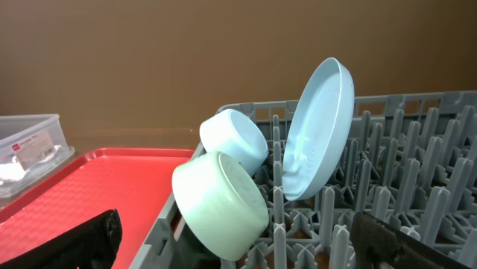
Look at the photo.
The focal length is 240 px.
Q1. Are the gripper fingertips closer than 600 millimeters to the plate at <320, 126>? Reply YES or NO.
A1. YES

